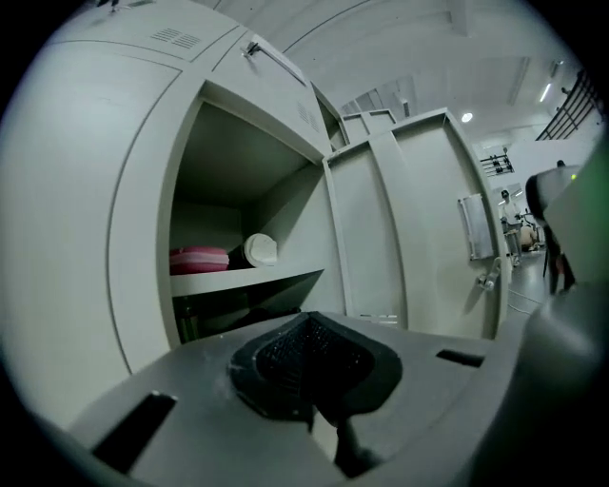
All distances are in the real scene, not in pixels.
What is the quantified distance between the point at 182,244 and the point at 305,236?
1.282 feet

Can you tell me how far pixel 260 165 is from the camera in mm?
317

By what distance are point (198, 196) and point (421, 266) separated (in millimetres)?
576

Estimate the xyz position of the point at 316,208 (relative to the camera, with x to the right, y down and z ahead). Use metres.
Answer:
(0.025, -0.074, 0.309)

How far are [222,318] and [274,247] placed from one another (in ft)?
1.003

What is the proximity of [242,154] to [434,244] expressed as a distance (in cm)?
38.9

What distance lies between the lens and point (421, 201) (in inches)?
7.19

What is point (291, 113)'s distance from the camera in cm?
21.3

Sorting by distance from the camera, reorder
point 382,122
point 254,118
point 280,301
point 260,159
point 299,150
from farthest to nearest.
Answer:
point 382,122
point 280,301
point 260,159
point 299,150
point 254,118

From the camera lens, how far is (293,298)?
348mm

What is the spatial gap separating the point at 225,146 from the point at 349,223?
285 mm

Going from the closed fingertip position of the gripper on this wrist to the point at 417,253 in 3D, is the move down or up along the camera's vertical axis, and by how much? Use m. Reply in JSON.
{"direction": "up", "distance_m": 0.037}

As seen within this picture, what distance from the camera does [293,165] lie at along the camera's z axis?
1.069ft

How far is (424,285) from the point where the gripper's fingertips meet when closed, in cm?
17.9

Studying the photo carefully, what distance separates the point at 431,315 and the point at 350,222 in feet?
0.668

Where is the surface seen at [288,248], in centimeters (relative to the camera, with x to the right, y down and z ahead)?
(-4.1, 1.6, 36.6)

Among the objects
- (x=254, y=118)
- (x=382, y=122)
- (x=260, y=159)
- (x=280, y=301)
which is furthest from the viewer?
(x=382, y=122)

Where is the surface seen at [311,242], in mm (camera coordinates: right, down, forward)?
(15, -1, 317)

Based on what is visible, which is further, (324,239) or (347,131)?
(347,131)

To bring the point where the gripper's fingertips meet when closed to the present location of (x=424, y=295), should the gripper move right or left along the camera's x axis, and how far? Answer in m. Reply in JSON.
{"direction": "right", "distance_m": 0.170}

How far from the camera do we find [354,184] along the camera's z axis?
249 mm

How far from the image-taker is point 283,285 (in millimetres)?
373

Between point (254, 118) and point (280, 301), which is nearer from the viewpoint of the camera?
point (254, 118)

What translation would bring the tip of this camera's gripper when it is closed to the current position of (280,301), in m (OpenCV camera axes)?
(-0.076, 0.110, 0.269)

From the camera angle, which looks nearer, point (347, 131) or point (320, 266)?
point (320, 266)

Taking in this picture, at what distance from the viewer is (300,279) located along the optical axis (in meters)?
0.335

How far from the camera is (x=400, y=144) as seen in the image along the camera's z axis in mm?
197
